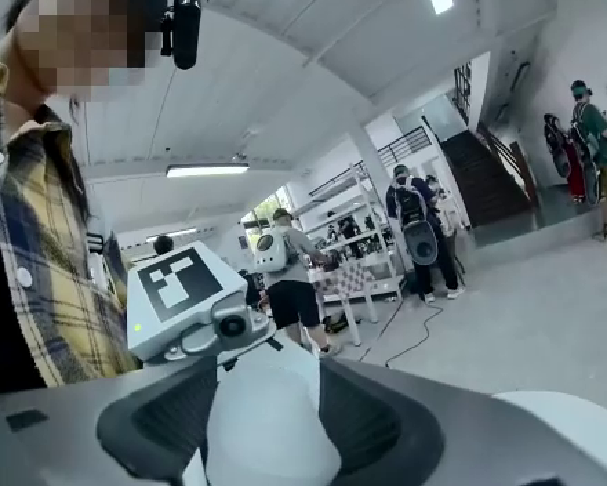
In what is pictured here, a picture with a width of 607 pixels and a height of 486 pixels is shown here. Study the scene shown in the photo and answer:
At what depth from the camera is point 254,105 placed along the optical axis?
2.162 meters

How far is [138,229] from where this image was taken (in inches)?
141.46

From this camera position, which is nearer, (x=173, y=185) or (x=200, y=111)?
(x=200, y=111)

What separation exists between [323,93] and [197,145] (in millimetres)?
1759

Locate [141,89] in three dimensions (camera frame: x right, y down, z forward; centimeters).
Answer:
(-131.3, -135.6, 123.1)

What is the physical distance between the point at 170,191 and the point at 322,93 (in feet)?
8.945

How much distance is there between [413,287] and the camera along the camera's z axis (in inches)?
111.82

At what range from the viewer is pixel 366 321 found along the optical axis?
2.517m

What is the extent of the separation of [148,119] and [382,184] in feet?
10.418

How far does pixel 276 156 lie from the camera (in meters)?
3.648

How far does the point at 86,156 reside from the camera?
1.425 metres

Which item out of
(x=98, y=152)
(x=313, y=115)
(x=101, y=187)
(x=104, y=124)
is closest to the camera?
(x=104, y=124)

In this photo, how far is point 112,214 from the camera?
8.612 feet

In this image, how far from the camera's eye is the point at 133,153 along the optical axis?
6.071 ft

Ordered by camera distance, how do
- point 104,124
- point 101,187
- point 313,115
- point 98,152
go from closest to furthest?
point 104,124 → point 98,152 → point 101,187 → point 313,115

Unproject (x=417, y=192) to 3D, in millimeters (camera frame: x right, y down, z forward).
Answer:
(1198, -529, 2087)

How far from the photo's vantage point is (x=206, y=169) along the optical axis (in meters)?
2.319

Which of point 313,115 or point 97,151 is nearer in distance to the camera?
point 97,151

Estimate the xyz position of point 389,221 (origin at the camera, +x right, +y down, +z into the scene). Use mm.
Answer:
(1315, -329, 3130)

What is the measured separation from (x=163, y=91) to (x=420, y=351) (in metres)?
3.169

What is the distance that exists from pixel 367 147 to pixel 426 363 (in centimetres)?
296.8

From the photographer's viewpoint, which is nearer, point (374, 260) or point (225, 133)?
point (225, 133)

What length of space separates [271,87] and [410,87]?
6.492ft
